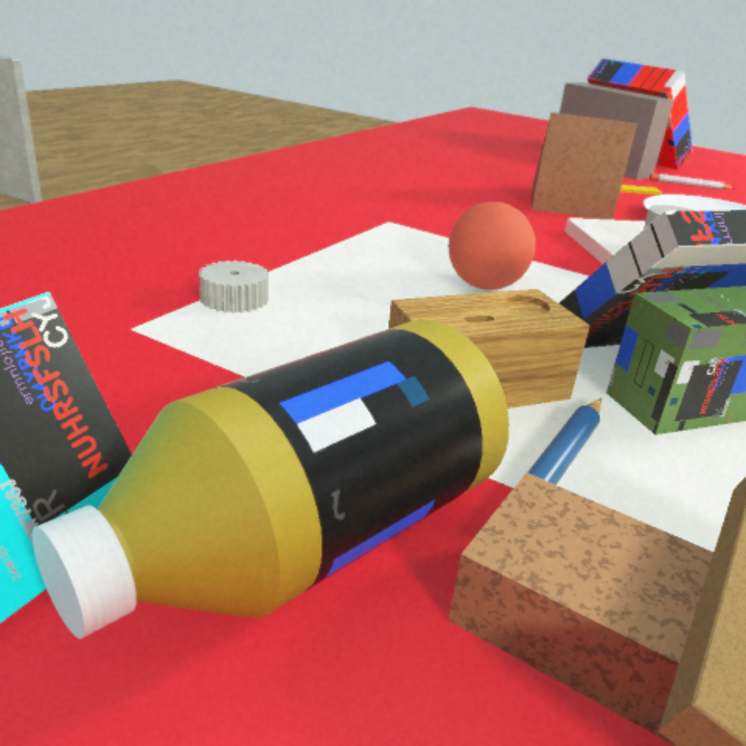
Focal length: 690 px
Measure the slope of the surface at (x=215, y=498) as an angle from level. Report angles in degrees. 52
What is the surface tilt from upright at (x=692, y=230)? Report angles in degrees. 50
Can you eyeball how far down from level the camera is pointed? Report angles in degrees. 29
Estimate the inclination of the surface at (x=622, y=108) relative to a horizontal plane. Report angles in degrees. 90
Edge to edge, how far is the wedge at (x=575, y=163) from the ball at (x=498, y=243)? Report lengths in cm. 19.3
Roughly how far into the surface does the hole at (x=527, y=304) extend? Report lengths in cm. 0.3
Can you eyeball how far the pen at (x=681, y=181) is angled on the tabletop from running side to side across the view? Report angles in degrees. 12
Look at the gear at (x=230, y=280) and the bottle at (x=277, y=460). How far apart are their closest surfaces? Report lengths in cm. 13.7
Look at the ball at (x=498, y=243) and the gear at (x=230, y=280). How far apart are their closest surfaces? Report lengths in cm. 11.8
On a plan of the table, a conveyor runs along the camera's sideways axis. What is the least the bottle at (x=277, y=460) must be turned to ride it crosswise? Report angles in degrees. 44
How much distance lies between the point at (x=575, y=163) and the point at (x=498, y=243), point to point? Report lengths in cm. 25.2
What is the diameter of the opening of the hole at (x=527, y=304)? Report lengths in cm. 2.2
